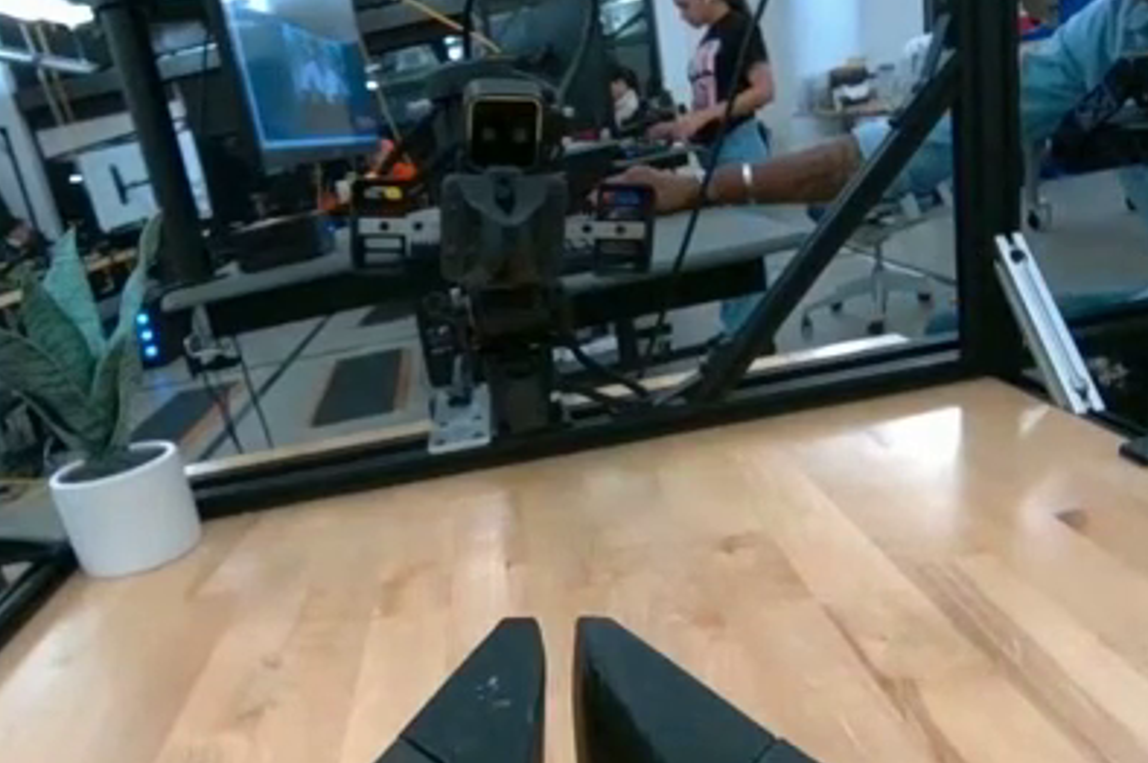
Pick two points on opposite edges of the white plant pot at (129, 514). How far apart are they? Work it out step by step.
Real size ≈ 9.4 cm
Edge pixels: (65, 529), (190, 492)
Size in pixels = √((190 - 65)² + (529 - 492)²) = 130 px
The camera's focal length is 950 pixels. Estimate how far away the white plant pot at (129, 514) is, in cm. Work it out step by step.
Distance from the camera = focal length × real size / size in pixels = 950 × 9.4 / 130 = 68.7 cm
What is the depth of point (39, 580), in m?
0.696
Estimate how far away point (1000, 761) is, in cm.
34.3
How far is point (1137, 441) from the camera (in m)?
0.563
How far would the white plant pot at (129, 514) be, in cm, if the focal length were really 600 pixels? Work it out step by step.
Distance from the camera = focal length × real size / size in pixels = 600 × 9.4 / 130 = 43.4 cm
